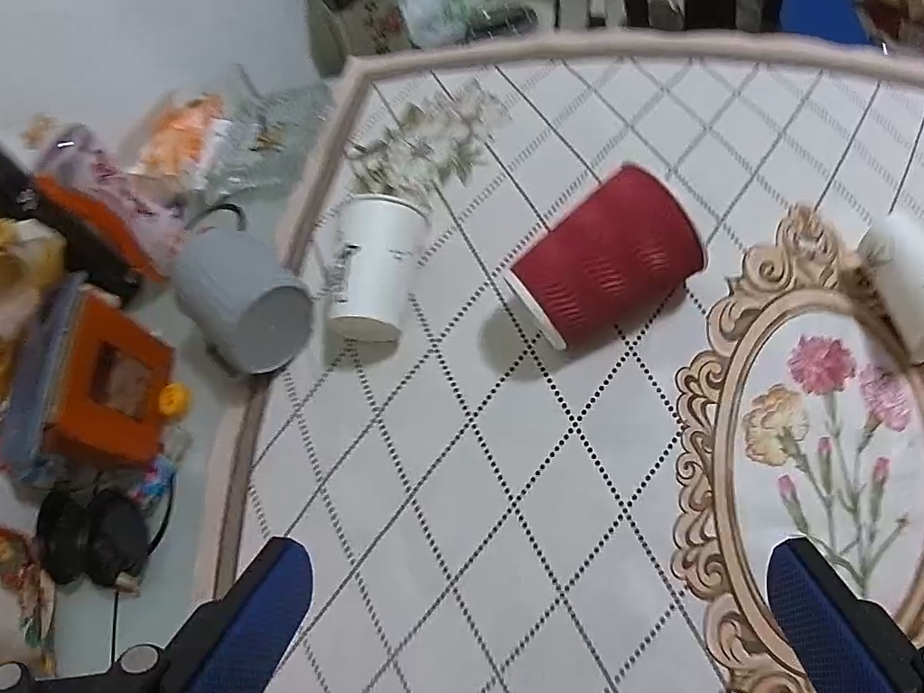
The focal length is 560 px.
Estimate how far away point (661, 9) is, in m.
1.486
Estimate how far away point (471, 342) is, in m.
0.385
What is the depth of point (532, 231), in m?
0.414
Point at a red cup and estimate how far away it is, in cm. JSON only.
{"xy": [624, 245], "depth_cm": 31.7}
